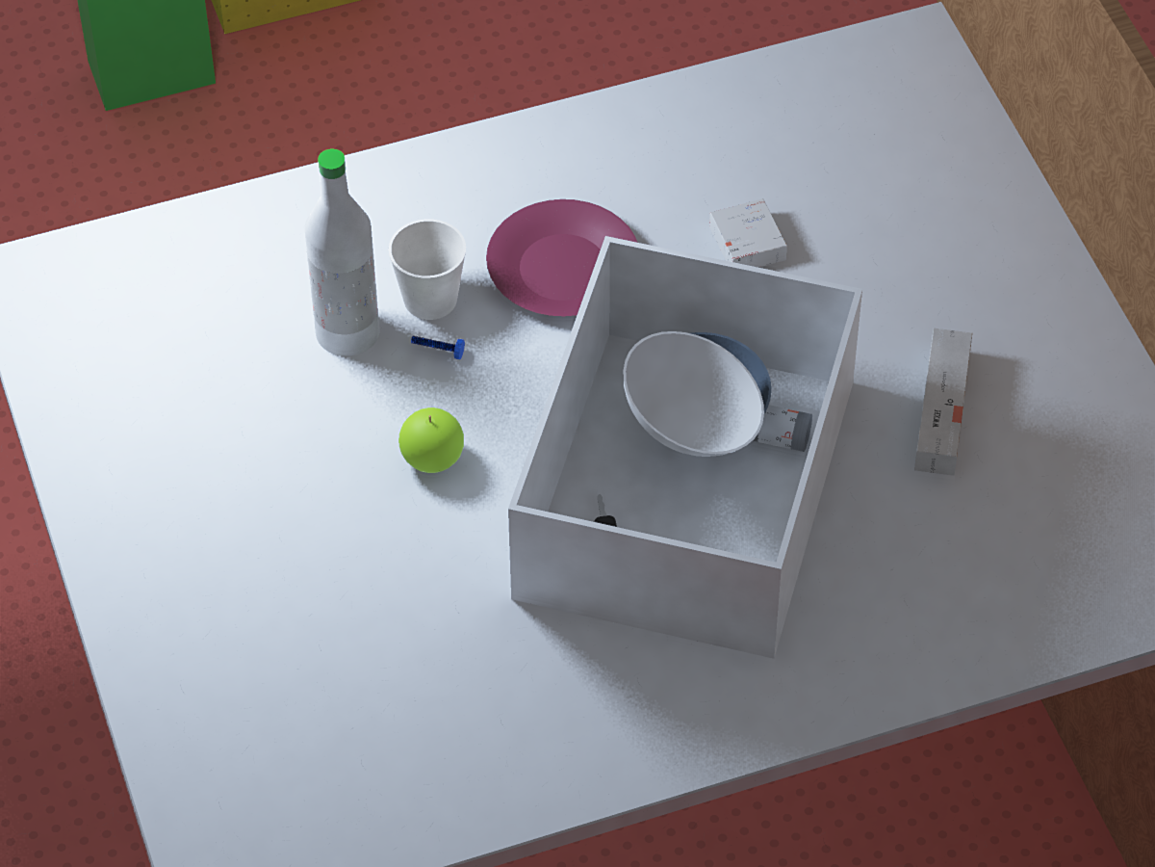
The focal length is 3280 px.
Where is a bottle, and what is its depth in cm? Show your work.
Pixel: (785, 428)
Edge pixels: (762, 423), (809, 433)
Span in the image = √((809 - 762)² + (433 - 423)²) = 48 px
True span ≈ 5.5 cm
Distance = focal length × true span / span in the image = 3280 × 5.5 / 48 = 375.8 cm
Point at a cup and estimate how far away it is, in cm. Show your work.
Pixel: (428, 266)
Edge pixels: (427, 219), (427, 319)
Span in the image = 319 - 219 = 100 px
True span ≈ 11.8 cm
Distance = focal length × true span / span in the image = 3280 × 11.8 / 100 = 387.0 cm
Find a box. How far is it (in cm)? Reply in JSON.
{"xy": [943, 402], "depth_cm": 376.4}
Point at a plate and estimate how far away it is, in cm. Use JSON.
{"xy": [551, 253], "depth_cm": 394.6}
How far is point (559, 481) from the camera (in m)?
3.739
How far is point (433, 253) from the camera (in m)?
3.896
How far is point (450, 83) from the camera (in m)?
5.308
